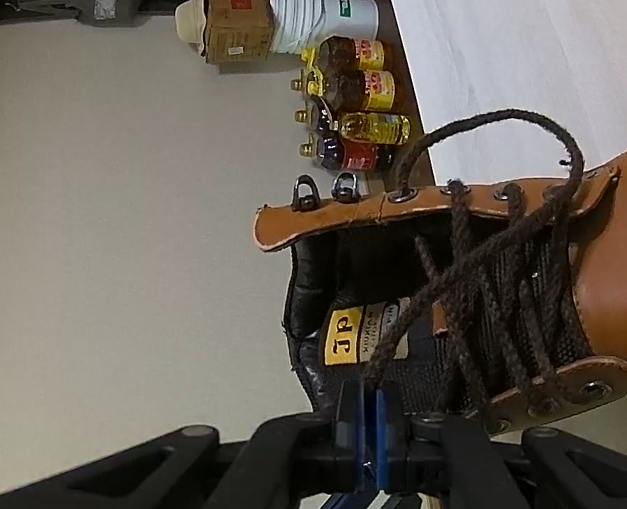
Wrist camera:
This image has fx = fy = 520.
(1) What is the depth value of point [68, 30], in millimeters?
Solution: The depth is 1915 millimeters.
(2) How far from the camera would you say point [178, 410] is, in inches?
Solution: That's 60.5 inches.
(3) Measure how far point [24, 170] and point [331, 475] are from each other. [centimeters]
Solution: Looks like 194.0 centimeters.
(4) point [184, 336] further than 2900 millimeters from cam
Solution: No.
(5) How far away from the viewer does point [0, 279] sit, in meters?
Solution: Approximately 1.526 meters.
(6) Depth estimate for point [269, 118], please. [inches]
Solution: Depth: 78.7 inches.
